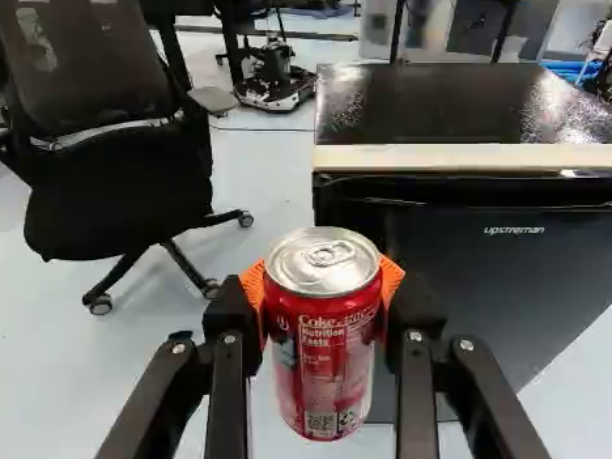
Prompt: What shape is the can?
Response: A cylinder

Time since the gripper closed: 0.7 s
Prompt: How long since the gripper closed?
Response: 0.7 s

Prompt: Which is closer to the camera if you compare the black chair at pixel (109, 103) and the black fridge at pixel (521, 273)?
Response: The closer one is the black fridge.

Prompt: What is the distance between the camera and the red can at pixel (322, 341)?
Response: That's 147mm.

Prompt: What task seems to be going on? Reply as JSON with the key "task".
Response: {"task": "holding and moving a drink can"}

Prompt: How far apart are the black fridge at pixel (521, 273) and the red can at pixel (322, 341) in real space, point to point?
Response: Close to 385mm.

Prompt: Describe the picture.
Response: A gripper holds a red Coke can in front of a black mini fridge, with a black office chair on the pale floor to the left.

